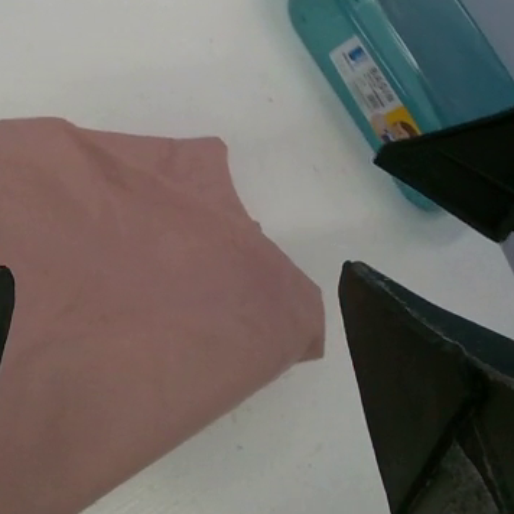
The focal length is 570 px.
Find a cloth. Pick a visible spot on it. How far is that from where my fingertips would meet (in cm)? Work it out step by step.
Where the fingertips would meet: at (177, 274), depth ≈ 14.8 cm
Cloth: at (162, 309), depth ≈ 38.6 cm
Ahead = object depth - fingertip depth = 38.6 - 14.8 = 23.8 cm
Right of the fingertips ≈ -2.4 cm
Down from the fingertips ≈ 6.4 cm
Straight-line distance = √(ahead² + right² + down²) = √(23.8² + (-2.4)² + 6.4²) = 24.8 cm
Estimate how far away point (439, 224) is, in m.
0.639
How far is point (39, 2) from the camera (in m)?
0.452
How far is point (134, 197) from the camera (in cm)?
40.6
